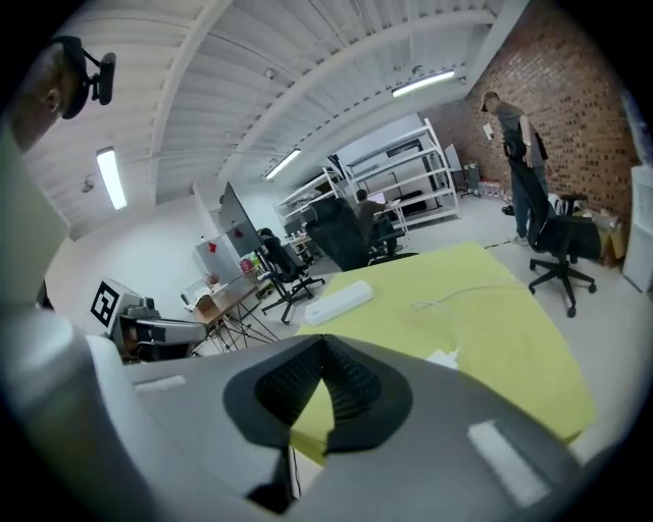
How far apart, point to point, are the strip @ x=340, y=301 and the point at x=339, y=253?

Approximately 0.65 m

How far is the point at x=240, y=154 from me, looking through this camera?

Approximately 2.36 m

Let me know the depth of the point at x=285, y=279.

Approximately 2.18 m

